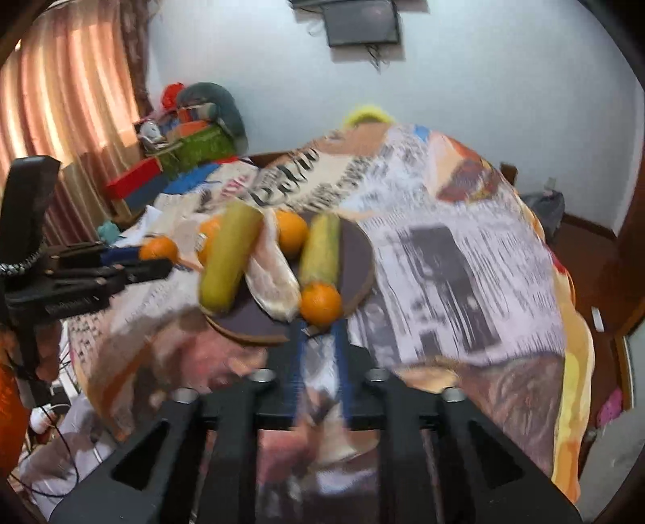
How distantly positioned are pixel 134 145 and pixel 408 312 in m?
2.00

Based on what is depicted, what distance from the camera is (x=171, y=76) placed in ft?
4.34

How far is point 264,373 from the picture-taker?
0.249ft

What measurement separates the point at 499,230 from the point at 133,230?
3.474ft

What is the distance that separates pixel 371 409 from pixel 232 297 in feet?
0.63

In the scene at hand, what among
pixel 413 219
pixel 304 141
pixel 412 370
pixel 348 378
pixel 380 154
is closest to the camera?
pixel 348 378

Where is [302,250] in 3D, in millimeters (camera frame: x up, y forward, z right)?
(18, 267, -13)

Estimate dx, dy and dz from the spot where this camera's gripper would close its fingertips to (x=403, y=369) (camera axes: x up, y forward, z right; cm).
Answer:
(-4.0, 3.9, 6.5)

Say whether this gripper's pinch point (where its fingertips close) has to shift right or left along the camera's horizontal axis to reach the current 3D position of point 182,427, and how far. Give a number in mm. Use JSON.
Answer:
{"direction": "left", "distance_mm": 37}

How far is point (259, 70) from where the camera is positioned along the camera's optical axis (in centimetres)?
120.2

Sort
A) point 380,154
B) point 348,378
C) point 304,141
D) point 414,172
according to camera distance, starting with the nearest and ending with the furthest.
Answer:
point 348,378, point 414,172, point 380,154, point 304,141

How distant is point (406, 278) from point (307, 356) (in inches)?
4.82

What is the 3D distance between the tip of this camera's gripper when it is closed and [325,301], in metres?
0.06

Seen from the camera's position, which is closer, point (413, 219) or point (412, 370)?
point (412, 370)

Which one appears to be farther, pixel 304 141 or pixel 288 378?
pixel 304 141

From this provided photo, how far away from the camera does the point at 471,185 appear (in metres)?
0.38

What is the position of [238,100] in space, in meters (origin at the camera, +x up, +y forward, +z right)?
(1.156, 1.391, -0.529)

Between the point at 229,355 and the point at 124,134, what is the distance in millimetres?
1918

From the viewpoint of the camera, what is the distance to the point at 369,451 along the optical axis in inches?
5.03

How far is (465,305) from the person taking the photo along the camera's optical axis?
0.21 m

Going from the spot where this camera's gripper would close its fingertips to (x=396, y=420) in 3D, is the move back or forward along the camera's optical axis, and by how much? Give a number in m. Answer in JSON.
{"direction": "back", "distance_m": 0.076}

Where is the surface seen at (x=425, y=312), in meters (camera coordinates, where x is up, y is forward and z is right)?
(-0.040, 0.203, 0.097)

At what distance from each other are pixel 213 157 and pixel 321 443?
1.73 metres

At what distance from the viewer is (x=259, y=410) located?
2.50 inches

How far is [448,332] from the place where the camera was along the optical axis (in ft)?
0.61

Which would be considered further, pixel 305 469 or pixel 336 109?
pixel 336 109

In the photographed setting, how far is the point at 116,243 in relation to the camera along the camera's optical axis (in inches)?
28.02
